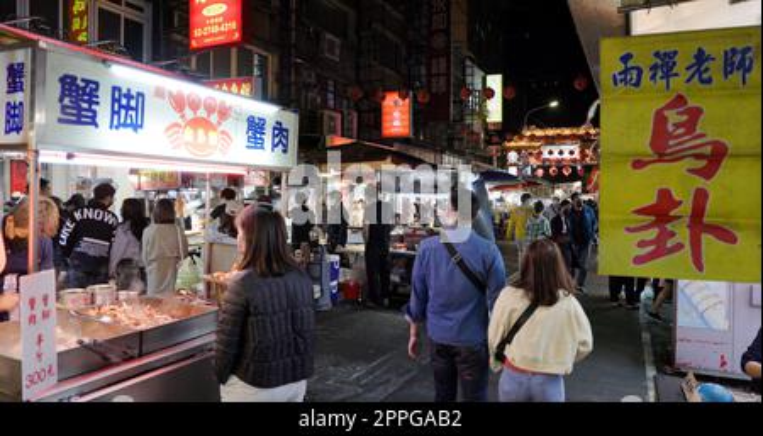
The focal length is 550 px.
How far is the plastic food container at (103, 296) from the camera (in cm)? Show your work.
Edge pixels: (86, 289), (116, 289)
Actual size ≈ 25.7 cm
Apparent size = 116 - 86 = 30 px
Distance = focal length * actual size / apparent size = 550 * 25.7 / 30 = 471.2 cm
